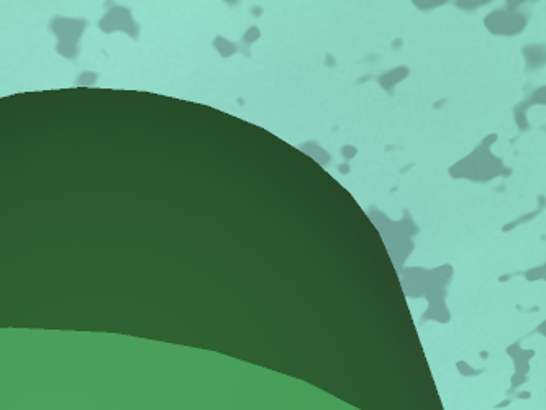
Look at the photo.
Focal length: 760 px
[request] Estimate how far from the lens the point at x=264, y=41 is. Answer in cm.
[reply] Close to 10.2 centimeters.
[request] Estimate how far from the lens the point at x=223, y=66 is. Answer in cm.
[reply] 10.3 centimeters, roughly.
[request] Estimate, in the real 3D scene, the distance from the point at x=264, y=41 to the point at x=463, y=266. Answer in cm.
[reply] I get 5.1 centimeters.
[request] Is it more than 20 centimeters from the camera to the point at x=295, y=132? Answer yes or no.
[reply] No
